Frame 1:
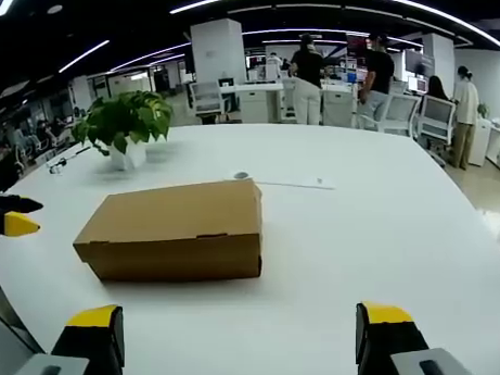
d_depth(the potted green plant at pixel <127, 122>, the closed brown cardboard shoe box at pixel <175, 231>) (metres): 0.37
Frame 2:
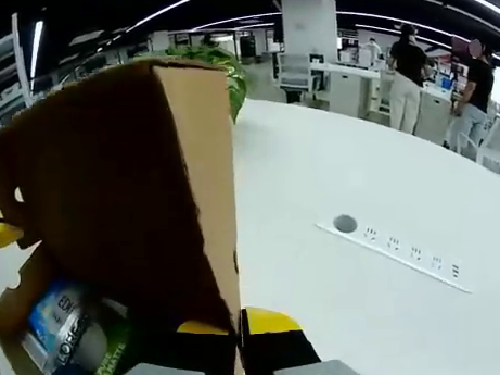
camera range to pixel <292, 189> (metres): 0.42
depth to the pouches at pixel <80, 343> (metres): 0.13
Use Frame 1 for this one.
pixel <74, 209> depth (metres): 0.56
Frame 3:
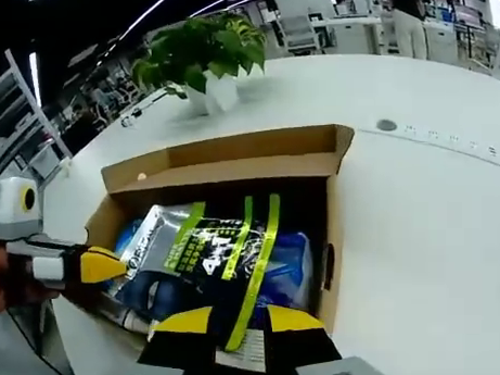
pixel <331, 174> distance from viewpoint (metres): 0.16
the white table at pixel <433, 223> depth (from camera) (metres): 0.19
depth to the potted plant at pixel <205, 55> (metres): 0.47
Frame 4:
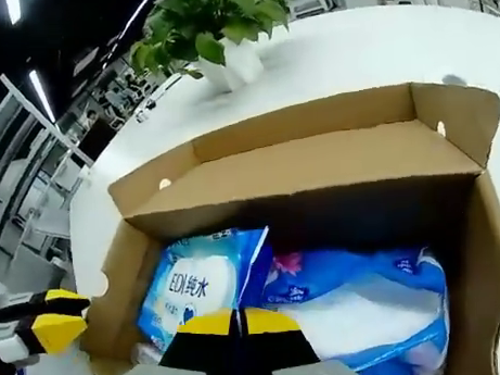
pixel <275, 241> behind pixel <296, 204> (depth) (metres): 0.03
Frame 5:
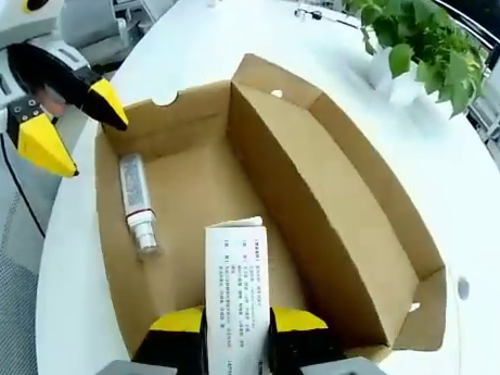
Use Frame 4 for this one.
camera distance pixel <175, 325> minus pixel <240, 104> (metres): -0.30
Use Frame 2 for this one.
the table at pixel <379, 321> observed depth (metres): 0.20
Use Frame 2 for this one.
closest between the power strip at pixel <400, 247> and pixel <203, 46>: power strip at pixel <400, 247>
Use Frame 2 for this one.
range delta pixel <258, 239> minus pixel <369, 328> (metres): 0.13
